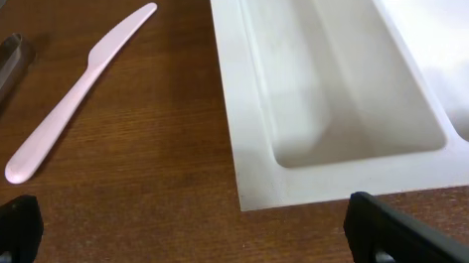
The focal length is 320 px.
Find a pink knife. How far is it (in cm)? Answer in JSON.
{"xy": [30, 155], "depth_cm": 21.8}
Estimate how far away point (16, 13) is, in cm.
30.8
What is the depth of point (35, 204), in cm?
9.4
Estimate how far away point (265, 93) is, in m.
0.217
